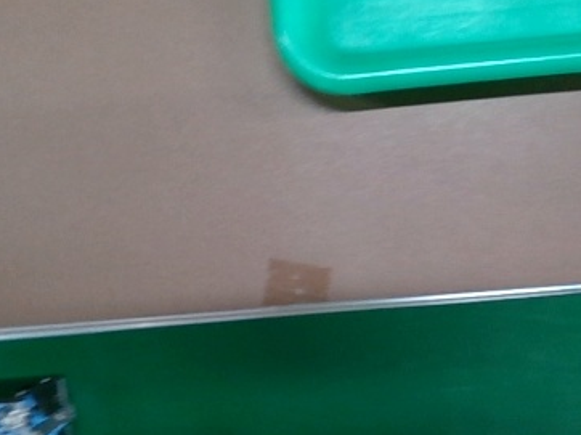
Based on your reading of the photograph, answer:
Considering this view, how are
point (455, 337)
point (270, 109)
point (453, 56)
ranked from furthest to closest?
point (270, 109), point (453, 56), point (455, 337)

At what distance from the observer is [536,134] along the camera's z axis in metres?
0.275

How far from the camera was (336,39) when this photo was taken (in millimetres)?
283

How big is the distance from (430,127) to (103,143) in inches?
5.95

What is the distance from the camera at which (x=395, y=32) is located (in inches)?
11.08

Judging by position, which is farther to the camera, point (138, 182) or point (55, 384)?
point (138, 182)

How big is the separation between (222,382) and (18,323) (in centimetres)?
13.6

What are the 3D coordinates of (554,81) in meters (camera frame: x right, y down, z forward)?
(0.118, -0.061, 0.274)

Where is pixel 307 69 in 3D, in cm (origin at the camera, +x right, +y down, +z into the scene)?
(0.7, -6.0, 26.2)

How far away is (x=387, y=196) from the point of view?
11.16 inches

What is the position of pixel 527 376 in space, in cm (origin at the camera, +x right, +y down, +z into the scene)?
(8.3, 5.5, 20.7)

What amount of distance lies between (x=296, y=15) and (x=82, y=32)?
10.3 centimetres

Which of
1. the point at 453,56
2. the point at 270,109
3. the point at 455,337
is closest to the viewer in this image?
the point at 455,337

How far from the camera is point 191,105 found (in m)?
0.295

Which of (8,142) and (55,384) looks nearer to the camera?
(55,384)

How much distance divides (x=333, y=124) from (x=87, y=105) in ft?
0.374

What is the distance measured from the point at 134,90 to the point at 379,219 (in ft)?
0.417

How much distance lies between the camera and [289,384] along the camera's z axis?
218 mm

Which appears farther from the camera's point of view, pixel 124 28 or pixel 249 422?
pixel 124 28

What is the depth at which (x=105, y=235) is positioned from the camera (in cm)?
30.1

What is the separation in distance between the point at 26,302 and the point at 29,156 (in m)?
0.069

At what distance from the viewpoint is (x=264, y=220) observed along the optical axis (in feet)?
0.954

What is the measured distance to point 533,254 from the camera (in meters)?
0.275
